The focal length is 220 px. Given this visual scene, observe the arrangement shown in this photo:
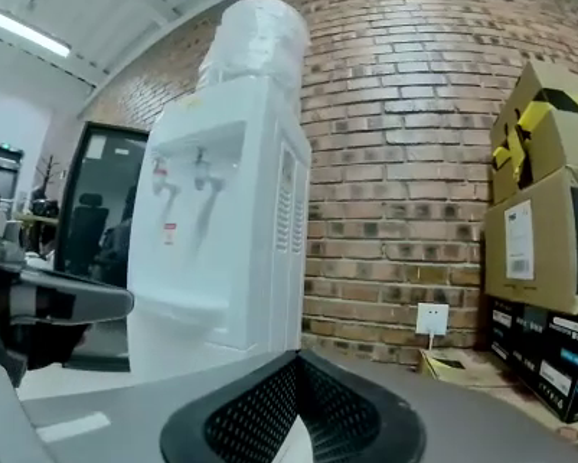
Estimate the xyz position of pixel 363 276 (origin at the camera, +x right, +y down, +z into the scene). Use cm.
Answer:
(22.0, 13.0, 60.7)

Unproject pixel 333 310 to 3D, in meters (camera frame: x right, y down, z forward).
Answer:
(0.136, 0.242, 0.628)

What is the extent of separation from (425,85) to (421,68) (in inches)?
3.48

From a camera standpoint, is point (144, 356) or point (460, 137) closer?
point (144, 356)

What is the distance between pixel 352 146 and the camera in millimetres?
674

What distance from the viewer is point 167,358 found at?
1.111 feet

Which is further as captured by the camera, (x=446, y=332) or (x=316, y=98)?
(x=316, y=98)

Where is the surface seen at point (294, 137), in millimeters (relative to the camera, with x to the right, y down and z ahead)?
(11, -201, 448)

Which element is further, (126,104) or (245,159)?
(126,104)

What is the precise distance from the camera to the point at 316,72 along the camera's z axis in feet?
2.538

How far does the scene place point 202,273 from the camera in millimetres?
350

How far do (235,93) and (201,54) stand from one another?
1.306 metres

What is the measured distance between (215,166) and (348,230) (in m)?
0.426

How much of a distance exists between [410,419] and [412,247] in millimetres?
607

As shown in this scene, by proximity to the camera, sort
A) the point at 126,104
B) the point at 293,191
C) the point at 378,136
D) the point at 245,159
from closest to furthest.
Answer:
the point at 245,159
the point at 293,191
the point at 378,136
the point at 126,104

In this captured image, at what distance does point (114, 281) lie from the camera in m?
0.753

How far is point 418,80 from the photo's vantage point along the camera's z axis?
608mm

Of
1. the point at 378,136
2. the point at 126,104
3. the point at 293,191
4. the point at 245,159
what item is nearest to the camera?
the point at 245,159

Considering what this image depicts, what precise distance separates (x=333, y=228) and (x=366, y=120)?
38.6 cm

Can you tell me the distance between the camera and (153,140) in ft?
1.367

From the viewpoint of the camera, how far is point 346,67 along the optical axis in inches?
28.53

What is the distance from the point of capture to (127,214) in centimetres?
80.2

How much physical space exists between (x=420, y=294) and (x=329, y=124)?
24.59 inches
